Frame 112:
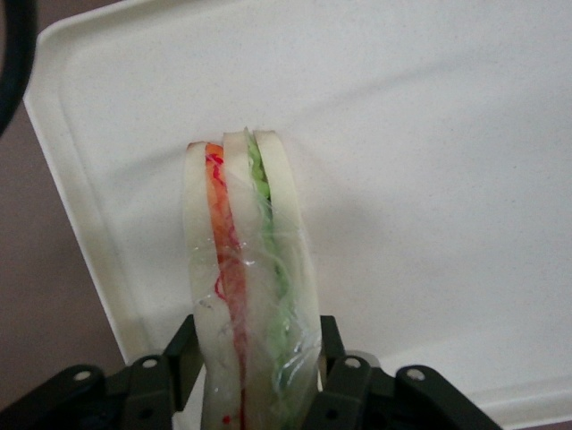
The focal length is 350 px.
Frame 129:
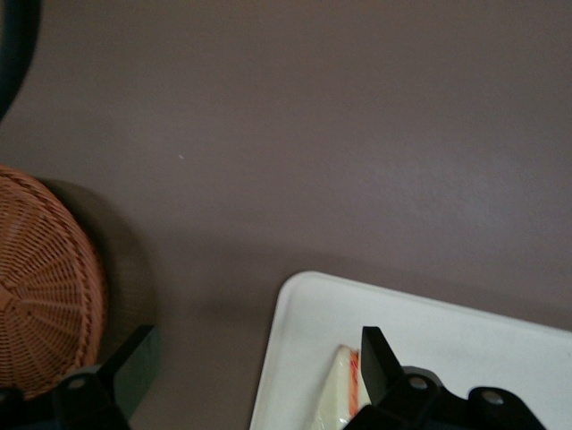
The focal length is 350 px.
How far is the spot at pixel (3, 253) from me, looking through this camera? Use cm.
Approx. 38.3 centimetres
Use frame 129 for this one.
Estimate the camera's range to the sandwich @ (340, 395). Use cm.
Approx. 34.7 centimetres
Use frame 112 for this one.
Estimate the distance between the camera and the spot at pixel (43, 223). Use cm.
Approx. 19.8 centimetres
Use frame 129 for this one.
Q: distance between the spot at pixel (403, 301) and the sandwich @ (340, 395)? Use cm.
Approx. 11.3 centimetres
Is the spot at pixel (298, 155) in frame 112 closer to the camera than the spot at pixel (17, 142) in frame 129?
Yes
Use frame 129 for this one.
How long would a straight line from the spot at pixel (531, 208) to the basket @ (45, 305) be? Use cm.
Approx. 51.8 centimetres
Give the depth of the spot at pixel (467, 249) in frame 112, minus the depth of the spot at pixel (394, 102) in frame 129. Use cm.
-16.0 centimetres
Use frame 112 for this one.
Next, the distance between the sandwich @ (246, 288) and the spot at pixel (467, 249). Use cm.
Approx. 13.1 centimetres
